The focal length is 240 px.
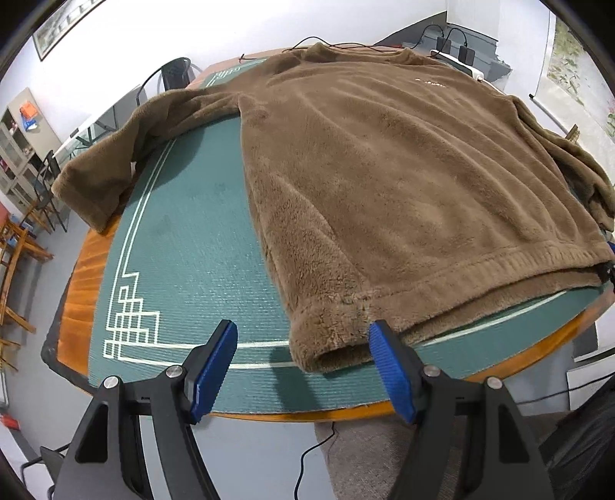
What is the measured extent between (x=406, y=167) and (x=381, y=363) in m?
0.174

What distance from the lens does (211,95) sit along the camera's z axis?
29.3cm

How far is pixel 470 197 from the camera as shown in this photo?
168 mm

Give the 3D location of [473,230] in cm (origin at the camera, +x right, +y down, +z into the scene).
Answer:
(13.4, -2.5, 15.1)

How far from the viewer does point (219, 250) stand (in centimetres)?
18.6

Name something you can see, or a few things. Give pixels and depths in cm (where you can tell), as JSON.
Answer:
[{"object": "brown fleece sweater", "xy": [384, 165], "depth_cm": 19.1}, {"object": "cabinet", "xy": [22, 127]}, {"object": "green mat", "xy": [191, 250], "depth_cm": 19.0}]

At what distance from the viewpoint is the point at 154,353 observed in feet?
0.479

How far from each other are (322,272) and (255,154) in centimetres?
14.4

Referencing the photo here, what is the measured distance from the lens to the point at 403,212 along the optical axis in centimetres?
16.5

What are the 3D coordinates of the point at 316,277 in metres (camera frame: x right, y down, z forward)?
(0.007, 0.009, 0.140)

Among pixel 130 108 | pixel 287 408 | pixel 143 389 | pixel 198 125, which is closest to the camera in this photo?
pixel 143 389

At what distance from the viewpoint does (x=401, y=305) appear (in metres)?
0.131

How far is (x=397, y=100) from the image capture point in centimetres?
25.9

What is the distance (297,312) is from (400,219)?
0.329ft

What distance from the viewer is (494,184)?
16.0cm

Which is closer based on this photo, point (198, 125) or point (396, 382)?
point (396, 382)

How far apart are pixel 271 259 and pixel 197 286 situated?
6.7cm

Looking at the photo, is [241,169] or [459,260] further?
[241,169]
